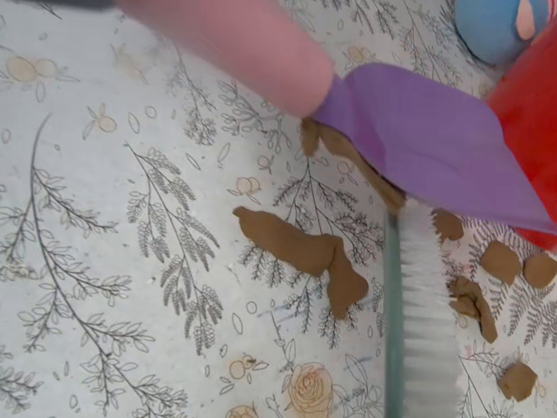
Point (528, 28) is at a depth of 0.313 meters.
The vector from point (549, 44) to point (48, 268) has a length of 0.315 meters.
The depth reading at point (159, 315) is 0.231 meters.
